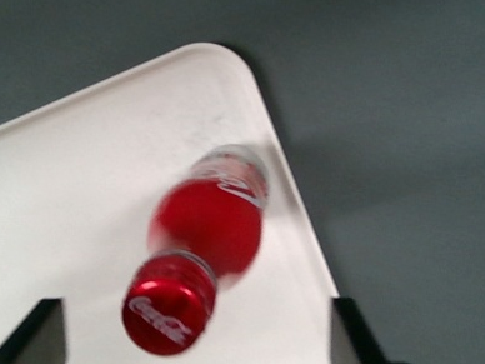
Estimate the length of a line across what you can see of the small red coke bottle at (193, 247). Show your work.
Actual size ≈ 4.5 cm
Edges: (152, 218), (237, 278)
Size in pixels = √((237 - 152)² + (278 - 218)²) = 104 px
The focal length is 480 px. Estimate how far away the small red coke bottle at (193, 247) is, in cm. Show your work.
Distance = focal length · actual size / size in pixels = 480 · 4.5 / 104 = 20.8 cm
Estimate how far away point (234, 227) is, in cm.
20.5
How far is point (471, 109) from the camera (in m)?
0.301
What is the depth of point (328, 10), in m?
0.302
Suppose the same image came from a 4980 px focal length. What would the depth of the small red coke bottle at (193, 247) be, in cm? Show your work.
Distance = focal length · actual size / size in pixels = 4980 · 4.5 / 104 = 215.5 cm
